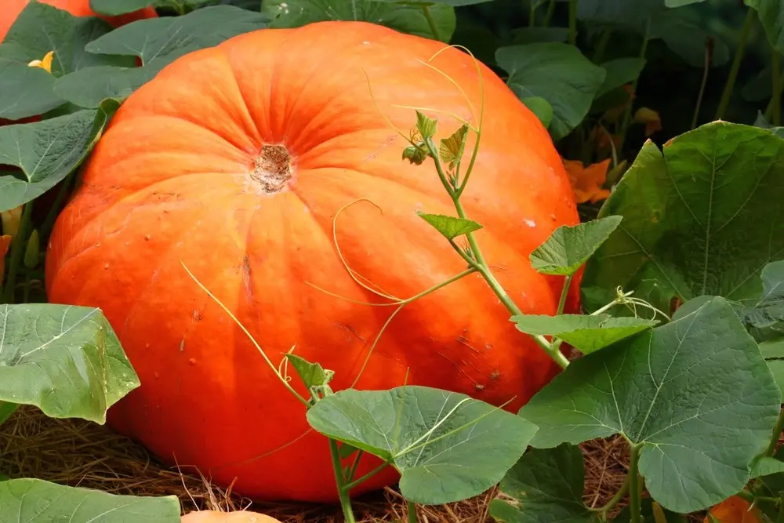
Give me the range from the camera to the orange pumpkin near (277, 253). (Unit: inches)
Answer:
about 54.5 in
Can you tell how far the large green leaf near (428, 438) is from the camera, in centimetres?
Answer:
about 118.5 cm
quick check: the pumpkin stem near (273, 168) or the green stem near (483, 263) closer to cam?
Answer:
the green stem
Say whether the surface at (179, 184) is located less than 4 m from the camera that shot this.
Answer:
yes
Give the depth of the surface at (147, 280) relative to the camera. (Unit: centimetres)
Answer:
about 141.7 cm
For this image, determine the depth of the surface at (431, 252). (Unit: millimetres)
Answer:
about 1379 mm
